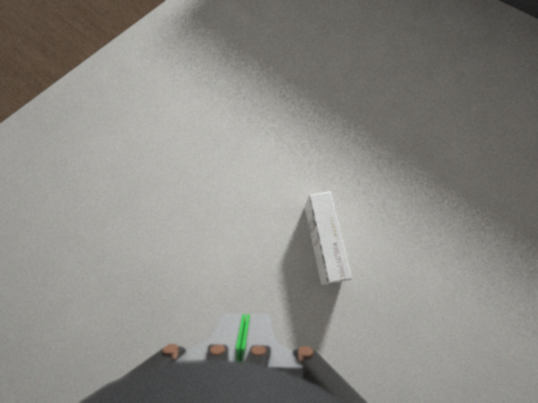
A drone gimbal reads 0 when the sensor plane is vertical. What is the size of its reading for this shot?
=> 71 deg.
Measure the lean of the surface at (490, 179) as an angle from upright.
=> 90 deg.
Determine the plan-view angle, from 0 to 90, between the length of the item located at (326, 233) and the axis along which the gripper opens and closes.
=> 80 deg.
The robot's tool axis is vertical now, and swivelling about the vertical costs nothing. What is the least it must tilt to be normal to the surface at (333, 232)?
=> 0 deg.
